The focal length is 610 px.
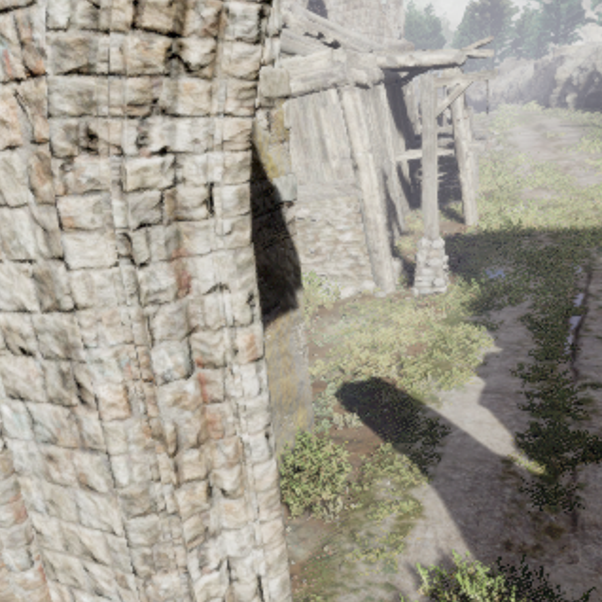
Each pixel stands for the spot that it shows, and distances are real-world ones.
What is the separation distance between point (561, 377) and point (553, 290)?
4.07m

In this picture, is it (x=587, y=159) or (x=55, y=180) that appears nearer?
(x=55, y=180)

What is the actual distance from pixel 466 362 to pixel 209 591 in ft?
28.2

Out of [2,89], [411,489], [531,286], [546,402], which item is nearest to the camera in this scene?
[2,89]

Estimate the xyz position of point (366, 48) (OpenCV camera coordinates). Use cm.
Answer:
(178, -721, 1869)

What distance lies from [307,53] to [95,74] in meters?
12.9

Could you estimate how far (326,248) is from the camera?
15.6m

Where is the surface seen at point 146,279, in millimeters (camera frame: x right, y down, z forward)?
(-749, -95, 2875)

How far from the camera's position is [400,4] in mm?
44050

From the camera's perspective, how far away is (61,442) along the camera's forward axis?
3.67 metres

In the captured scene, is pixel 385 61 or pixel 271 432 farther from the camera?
pixel 385 61

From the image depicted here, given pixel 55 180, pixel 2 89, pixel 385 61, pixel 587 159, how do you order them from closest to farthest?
pixel 55 180 < pixel 2 89 < pixel 385 61 < pixel 587 159

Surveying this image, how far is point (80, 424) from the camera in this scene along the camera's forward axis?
3.55 m

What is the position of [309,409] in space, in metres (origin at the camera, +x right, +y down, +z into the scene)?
(0.10, 1.72, 9.29)

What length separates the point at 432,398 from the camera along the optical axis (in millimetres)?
10346

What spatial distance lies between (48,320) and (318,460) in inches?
221

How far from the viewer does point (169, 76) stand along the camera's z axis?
2713 mm

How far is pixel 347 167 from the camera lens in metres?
15.0

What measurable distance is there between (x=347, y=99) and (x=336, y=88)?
1.36 ft

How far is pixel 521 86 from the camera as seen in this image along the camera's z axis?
58787 mm

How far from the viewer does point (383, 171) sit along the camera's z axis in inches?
686

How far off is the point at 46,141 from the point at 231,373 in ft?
5.00

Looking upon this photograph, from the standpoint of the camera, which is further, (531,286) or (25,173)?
(531,286)
